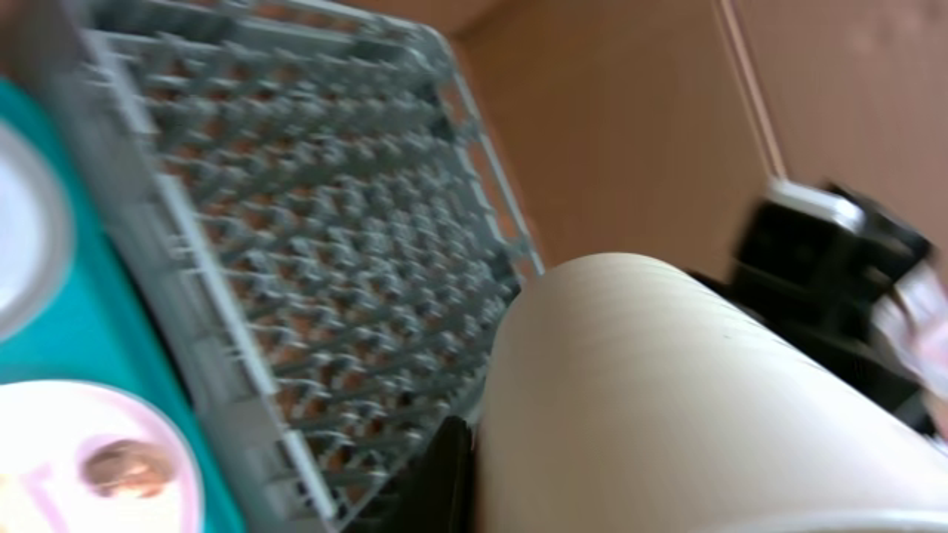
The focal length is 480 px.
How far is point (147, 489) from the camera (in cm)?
31.8
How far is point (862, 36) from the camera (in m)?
0.726
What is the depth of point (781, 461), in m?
0.047
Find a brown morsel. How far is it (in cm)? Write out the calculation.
Position in the image: (129, 468)
Edge pixels: (127, 496), (129, 440)
Span in pixels = √((129 − 127)² + (496 − 440)²) = 56 px
Real span ≈ 3.5 cm
Distance = focal length × real span / span in pixels = 480 × 3.5 / 56 = 30.0 cm
